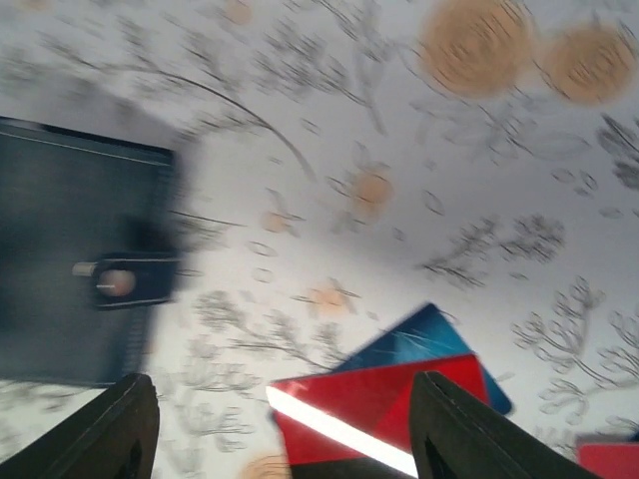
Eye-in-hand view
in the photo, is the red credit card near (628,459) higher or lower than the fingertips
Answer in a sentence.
The red credit card near (628,459) is lower in the photo.
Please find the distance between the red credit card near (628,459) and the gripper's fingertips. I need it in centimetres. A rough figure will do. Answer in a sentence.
From the end effector fingertips to the red credit card near (628,459) it is 15 centimeters.
